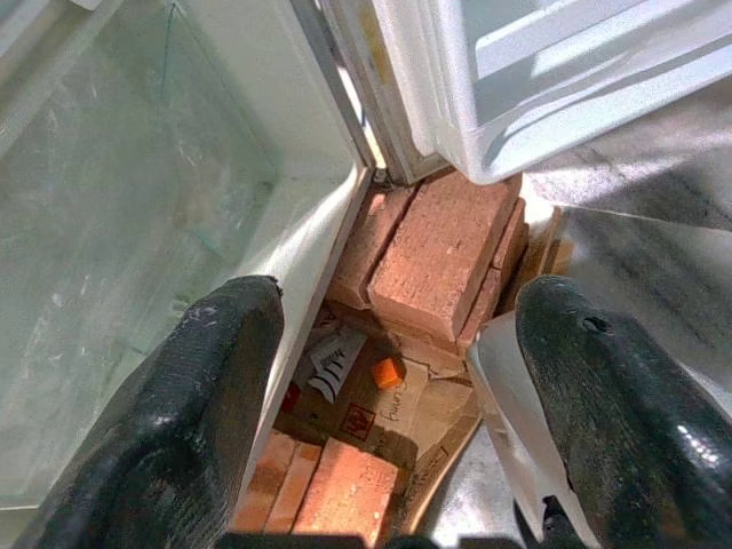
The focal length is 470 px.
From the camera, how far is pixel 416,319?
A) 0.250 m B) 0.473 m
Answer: B
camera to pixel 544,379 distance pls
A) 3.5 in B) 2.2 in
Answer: A
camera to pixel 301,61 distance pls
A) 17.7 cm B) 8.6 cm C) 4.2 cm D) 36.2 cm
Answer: D
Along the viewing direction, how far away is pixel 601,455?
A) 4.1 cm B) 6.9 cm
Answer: B
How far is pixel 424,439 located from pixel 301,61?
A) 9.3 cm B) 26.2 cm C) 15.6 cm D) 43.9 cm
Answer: D
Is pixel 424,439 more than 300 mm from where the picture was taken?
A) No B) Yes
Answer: B
